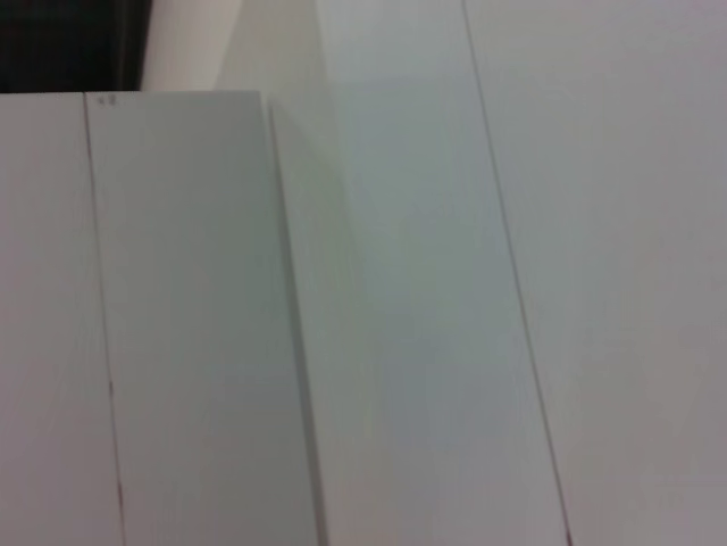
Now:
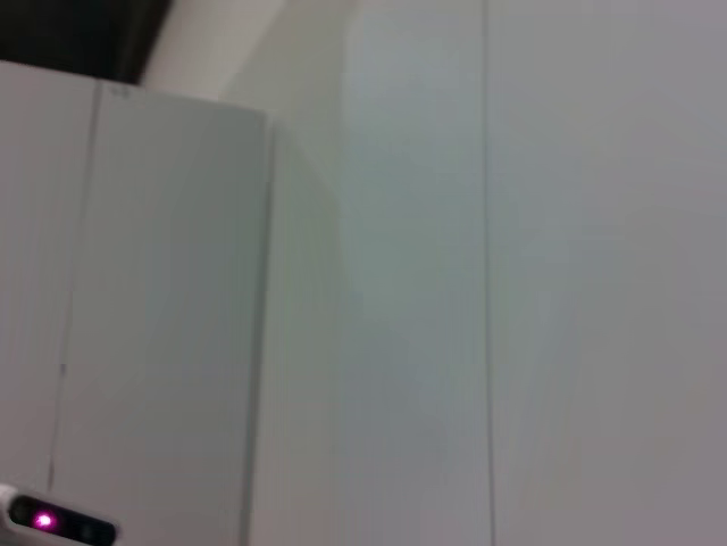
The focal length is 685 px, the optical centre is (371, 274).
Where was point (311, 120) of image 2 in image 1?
[301, 88]
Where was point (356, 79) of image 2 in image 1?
[335, 34]
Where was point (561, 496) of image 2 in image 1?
[627, 451]
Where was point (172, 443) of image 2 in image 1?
[229, 445]
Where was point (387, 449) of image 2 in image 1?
[437, 422]
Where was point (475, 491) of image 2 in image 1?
[534, 456]
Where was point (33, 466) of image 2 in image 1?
[98, 491]
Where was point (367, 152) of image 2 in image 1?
[360, 111]
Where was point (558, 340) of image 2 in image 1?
[594, 278]
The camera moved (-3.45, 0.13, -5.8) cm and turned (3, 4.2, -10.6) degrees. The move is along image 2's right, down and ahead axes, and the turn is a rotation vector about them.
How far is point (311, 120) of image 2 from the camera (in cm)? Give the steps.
Same point in image 1: (301, 88)
Lens distortion: small
Corrected for the turn = (301, 88) rotated by (-3, -4.2, 10.6) degrees = (283, 110)
Shift in x = 283 − 311 = -28 px
Pixels from centre = 283 − 371 = -88 px
Depth = (focal length × move right − pixels from centre × move ahead) / shift = (685 × (-3.45) − (-88) × (-5.8)) / (-28) = (-2363.25 − 510.4) / (-28) = -2873.65 / (-28) = 102.6 cm
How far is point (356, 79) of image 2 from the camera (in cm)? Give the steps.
Same point in image 1: (335, 34)
Lens distortion: small
Corrected for the turn = (335, 34) rotated by (-3, -4.2, 10.6) degrees = (327, 65)
Shift in x = 327 − 356 = -29 px
Pixels from centre = 327 − 371 = -44 px
Depth = (focal length × move right − pixels from centre × move ahead) / shift = (685 × (-3.45) − (-44) × (-5.8)) / (-29) = (-2363.25 − 255.2) / (-29) = -2618.45 / (-29) = 90.3 cm
